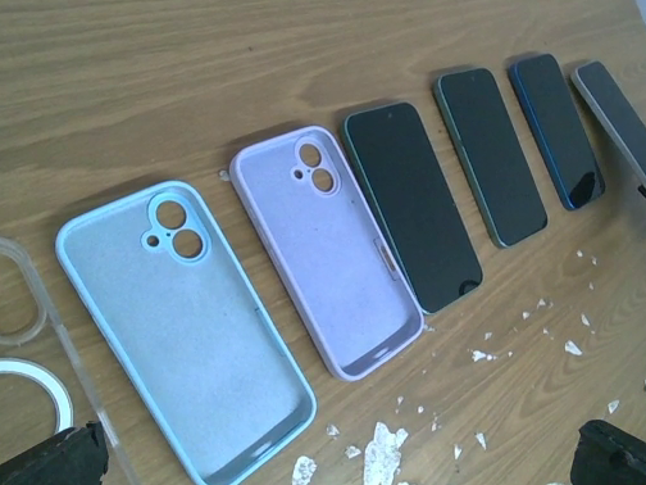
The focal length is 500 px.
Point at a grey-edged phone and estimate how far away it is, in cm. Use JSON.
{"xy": [469, 99], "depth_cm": 40.6}
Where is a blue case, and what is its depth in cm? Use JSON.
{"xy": [190, 332], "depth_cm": 25.9}
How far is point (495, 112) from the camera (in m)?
0.419
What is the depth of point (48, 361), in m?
0.226
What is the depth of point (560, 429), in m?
0.400
